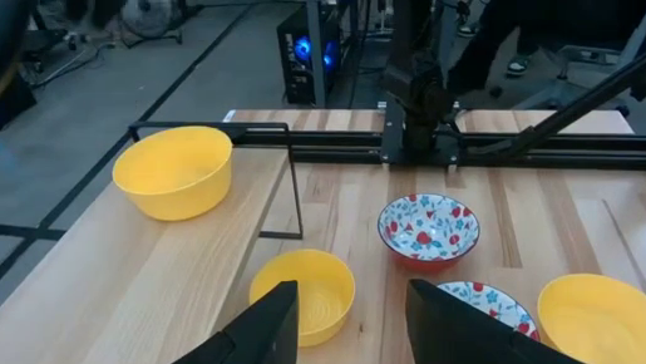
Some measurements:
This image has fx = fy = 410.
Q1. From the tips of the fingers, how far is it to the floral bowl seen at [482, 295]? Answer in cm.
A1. 35.8

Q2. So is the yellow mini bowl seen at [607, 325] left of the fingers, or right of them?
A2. right

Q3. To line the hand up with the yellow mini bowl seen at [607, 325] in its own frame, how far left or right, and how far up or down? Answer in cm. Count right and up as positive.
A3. [29.8, -18.8]

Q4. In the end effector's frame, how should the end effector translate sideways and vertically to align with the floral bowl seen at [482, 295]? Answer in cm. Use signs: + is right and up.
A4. [16.1, -15.5]

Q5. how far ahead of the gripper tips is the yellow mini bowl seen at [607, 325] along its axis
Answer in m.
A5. 0.274

